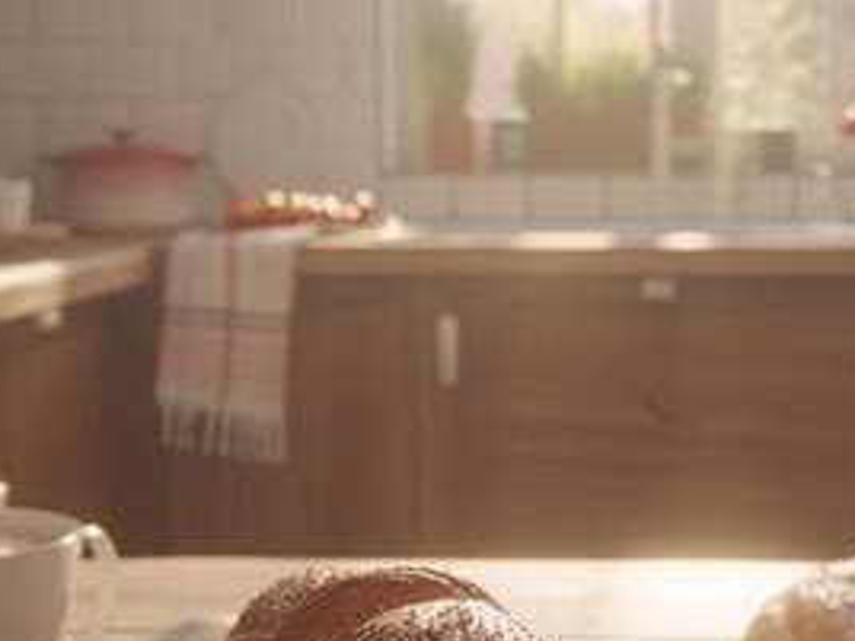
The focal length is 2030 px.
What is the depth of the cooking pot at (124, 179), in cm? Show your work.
Opposite edges: (48, 164), (201, 168)
Physical size ≈ 28.1 cm
Apparent size = √((201 − 48)² + (168 − 164)²) = 153 px
Distance = focal length × physical size / apparent size = 2030 × 28.1 / 153 = 372.8 cm
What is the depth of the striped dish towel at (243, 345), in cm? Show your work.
Opposite edges: (242, 229), (214, 455)
Physical size ≈ 37.6 cm
Apparent size = √((242 − 214)² + (455 − 229)²) = 228 px
Distance = focal length × physical size / apparent size = 2030 × 37.6 / 228 = 334.8 cm
